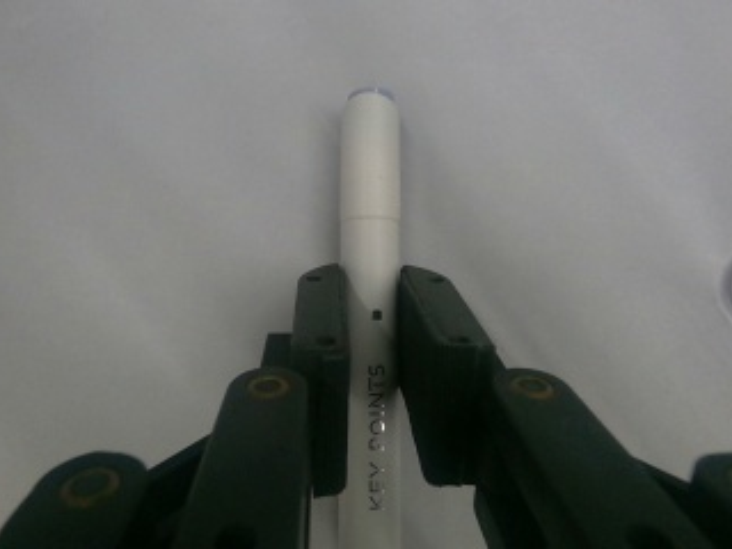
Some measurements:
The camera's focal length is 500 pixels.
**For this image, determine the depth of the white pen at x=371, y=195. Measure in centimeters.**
9.2 centimeters

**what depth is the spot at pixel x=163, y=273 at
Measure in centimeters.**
10.6 centimeters

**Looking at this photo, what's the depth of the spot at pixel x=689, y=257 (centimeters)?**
13.1 centimeters

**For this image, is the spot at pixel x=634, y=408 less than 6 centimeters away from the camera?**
No

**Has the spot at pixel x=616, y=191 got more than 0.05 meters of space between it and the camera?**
Yes

